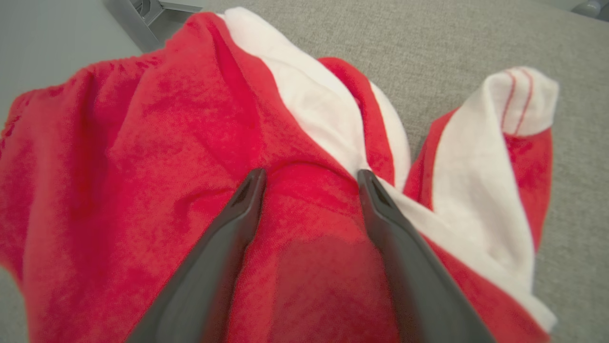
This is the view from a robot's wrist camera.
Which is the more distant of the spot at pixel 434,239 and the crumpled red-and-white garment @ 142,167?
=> crumpled red-and-white garment @ 142,167
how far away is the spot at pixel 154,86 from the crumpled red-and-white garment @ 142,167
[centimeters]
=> 3.9
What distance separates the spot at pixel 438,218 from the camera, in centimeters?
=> 7.8
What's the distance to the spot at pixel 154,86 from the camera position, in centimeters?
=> 11.1
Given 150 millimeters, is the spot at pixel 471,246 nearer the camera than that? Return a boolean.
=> True
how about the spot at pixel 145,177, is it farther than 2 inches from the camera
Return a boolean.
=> True
